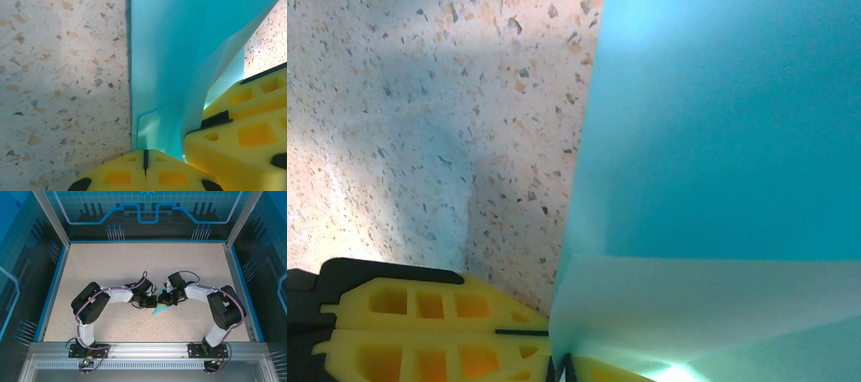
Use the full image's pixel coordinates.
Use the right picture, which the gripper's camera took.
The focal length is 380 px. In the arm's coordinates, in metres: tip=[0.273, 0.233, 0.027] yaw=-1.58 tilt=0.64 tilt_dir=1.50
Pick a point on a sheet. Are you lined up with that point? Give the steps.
Sheet: pixel (726, 124)
Spot straight below the gripper: (561, 373)
Error right in the picture ~ 0.024 m
Error up in the picture ~ 0.060 m
Picture right, in the arm's axes = (cos(yaw), sin(yaw)) = (cos(-1.58), sin(-1.58)) = (-0.009, -1.000)
Picture up, in the arm's axes = (-sin(yaw), cos(yaw)) = (1.000, -0.009)
Move = error right * picture right + error up * picture up = 0.024 * (-0.009, -1.000) + 0.060 * (1.000, -0.009) = (0.060, -0.025) m
Target = tip + move = (0.273, 0.233) + (0.060, -0.025) = (0.333, 0.208) m
Length of the move = sqrt(0.060**2 + (-0.025)**2) = 0.065 m
Lined up (within 0.02 m)? 0.065 >= 0.02, so no
